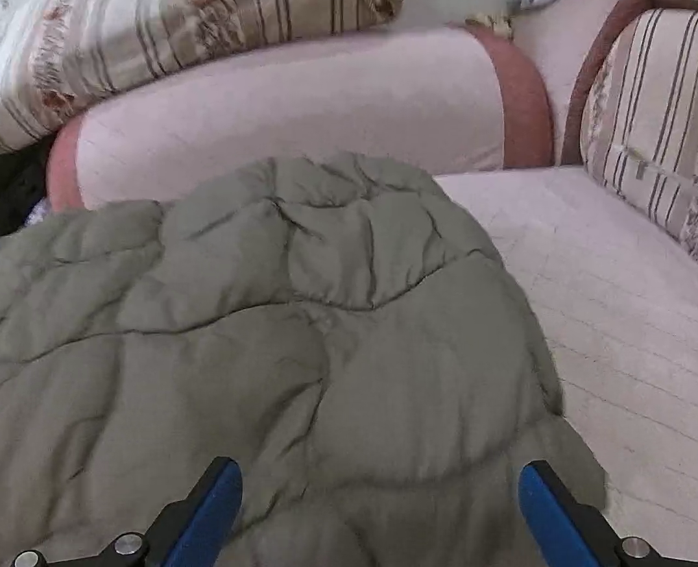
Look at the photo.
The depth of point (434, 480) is 4.9 in.
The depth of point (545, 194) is 18.8 in.
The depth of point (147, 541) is 2.5 in.
